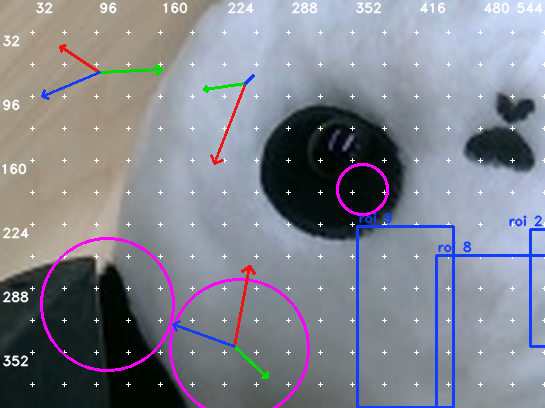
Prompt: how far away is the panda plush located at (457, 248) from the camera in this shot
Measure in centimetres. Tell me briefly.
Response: About 10.9 centimetres from the camera.

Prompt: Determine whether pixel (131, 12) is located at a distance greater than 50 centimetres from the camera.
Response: no

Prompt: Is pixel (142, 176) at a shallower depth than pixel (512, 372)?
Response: no

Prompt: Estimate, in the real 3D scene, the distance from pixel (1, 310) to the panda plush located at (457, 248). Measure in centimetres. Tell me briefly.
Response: ~6.4 centimetres

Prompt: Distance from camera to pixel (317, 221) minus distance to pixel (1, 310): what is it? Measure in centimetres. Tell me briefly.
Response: Just about 4.2 centimetres.

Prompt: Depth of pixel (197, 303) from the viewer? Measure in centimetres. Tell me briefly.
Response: Looks like 12.7 centimetres.

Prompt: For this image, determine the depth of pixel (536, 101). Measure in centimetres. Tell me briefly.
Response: The camera is 10.8 centimetres from pixel (536, 101).

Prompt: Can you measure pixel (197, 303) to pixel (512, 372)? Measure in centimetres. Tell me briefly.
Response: 5.3 centimetres or so.

